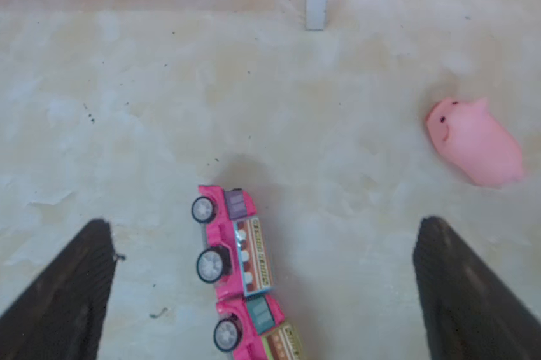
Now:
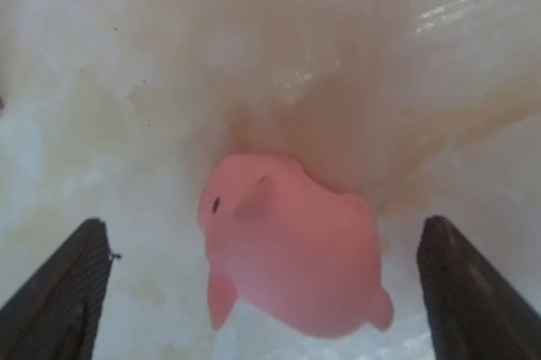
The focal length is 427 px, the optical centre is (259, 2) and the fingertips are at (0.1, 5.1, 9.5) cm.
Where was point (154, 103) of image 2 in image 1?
[410, 65]
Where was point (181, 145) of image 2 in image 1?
[416, 89]
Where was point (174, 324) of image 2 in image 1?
[376, 167]
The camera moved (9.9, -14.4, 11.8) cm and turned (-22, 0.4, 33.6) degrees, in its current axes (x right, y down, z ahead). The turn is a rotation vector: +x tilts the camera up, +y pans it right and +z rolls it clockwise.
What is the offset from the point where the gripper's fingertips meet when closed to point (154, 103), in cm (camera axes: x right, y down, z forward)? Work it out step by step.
Match in image 1: (410, 65)
Lens distortion: small
Corrected for the turn = (410, 65) rotated by (22, -0.4, -33.6) degrees = (376, -192)
Shift in y = -192 − 103 = -295 px
Pixels from centre = -192 − 2 = -194 px
Depth = (focal length × move down − pixels from centre × move ahead) / shift = (427 × (-14.4) − (-194) × 11.8) / (-295) = (-6148.8 − (-2289.2)) / (-295) = -3859.6 / (-295) = 13.1 cm
Right of the camera ≈ -3.2 cm
Down from the camera ≈ 2.9 cm
Offset = (right, down, depth) − fingertips = (-3.2, 2.9, 13.1) − (0.1, 5.1, 9.5) = (-3.3, -2.2, 3.6) cm
Would closing now pinch that exact spot? no
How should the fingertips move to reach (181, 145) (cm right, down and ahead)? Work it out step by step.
Match in image 1: (416, 89)
Lens distortion: small
Corrected for the turn = (416, 89) rotated by (22, -0.4, -33.6) degrees = (393, -173)
Shift in y = -173 − 145 = -318 px
Pixels from centre = -173 − 2 = -175 px
Depth = (focal length × move down − pixels from centre × move ahead) / shift = (427 × (-14.4) − (-175) × 11.8) / (-318) = (-6148.8 − (-2065)) / (-318) = -4083.8 / (-318) = 12.8 cm
Right of the camera ≈ -2.4 cm
Down from the camera ≈ 4.1 cm
Offset = (right, down, depth) − fingertips = (-2.4, 4.1, 12.8) − (0.1, 5.1, 9.5) = (-2.5, -1.0, 3.3) cm
Would closing now pinch that exact spot? no
